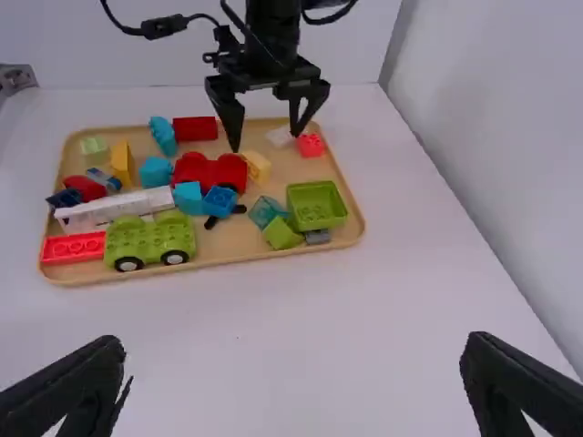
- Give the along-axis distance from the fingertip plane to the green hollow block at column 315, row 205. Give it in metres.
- 0.339 metres along the approach axis.
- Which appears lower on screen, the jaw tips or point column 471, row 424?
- In the photo, point column 471, row 424 appears lower than the jaw tips.
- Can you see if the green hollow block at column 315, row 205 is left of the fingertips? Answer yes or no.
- no
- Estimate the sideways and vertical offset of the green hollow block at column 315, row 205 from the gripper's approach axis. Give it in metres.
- You'd move 0.026 metres to the right and 0.101 metres down.
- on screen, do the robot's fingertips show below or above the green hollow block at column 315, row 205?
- In the image, the robot's fingertips are below the green hollow block at column 315, row 205.
